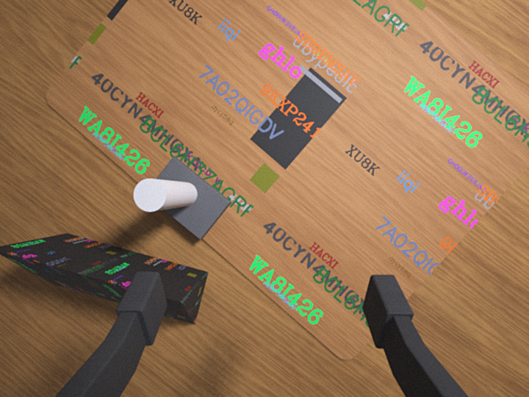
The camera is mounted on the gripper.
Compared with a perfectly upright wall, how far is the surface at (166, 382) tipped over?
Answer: 90 degrees.
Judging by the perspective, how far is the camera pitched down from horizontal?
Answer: 87 degrees.
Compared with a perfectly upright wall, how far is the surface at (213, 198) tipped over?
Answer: 90 degrees.
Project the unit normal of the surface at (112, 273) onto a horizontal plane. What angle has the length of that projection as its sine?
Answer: 90 degrees.
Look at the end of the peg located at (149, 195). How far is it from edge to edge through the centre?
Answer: 20 mm.
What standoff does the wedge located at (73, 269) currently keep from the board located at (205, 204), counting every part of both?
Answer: 28 mm.
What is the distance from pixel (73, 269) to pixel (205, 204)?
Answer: 100 mm.
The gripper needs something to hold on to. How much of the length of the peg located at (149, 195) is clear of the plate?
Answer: 67 mm.
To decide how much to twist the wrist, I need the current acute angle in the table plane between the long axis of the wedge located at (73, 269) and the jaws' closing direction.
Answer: 14 degrees.
